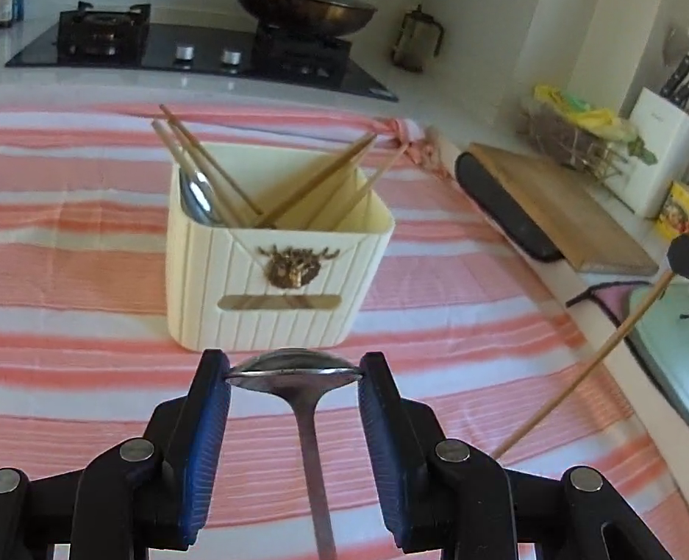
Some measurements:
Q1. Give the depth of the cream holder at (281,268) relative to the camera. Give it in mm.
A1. Depth: 315 millimetres.

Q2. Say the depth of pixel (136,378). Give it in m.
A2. About 0.312 metres from the camera.

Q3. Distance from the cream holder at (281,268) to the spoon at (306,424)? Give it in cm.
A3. Roughly 19.8 centimetres in a straight line.

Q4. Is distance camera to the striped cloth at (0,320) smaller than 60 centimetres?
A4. Yes.

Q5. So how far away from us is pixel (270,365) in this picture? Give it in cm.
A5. 12.8 centimetres.

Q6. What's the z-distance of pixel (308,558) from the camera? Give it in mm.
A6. Maybe 252 millimetres.

